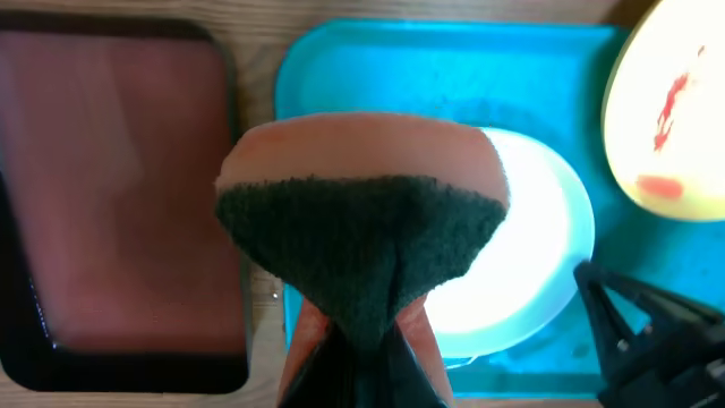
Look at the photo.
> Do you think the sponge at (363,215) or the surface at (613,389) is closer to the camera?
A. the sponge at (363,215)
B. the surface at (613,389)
A
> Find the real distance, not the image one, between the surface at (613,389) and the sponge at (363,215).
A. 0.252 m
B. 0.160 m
A
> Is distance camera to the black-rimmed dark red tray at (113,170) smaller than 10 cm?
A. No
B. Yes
A
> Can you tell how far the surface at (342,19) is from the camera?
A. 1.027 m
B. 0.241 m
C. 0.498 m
B
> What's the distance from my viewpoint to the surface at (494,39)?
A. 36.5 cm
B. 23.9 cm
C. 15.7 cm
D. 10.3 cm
B
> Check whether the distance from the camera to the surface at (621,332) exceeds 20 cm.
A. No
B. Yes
B
